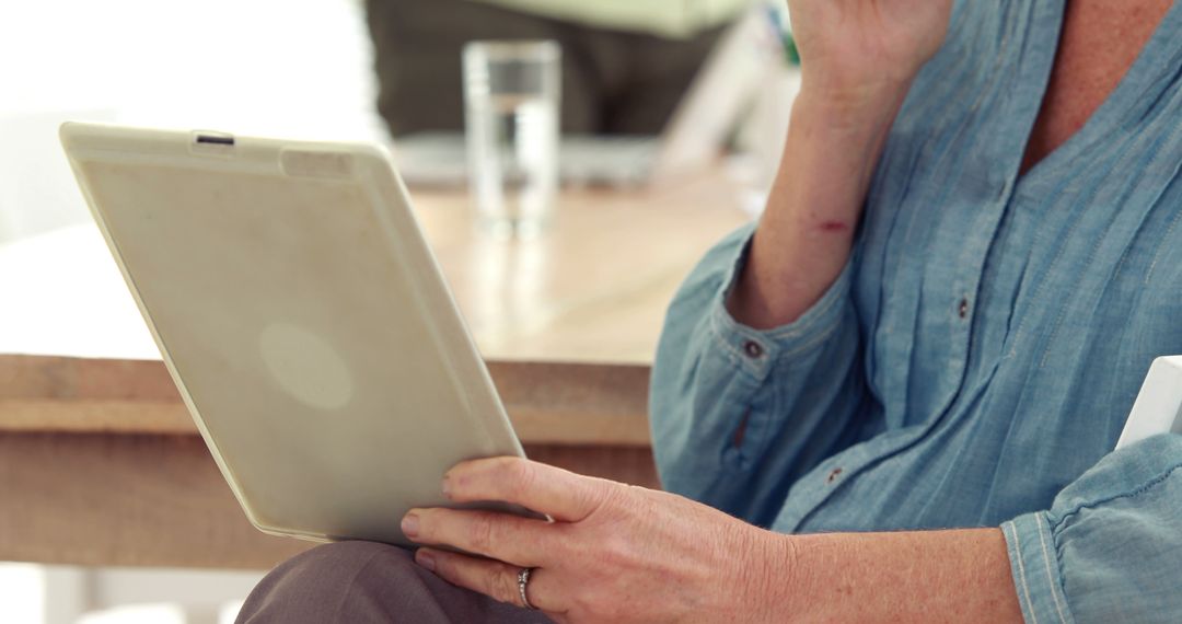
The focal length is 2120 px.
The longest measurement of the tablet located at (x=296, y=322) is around 246 mm.
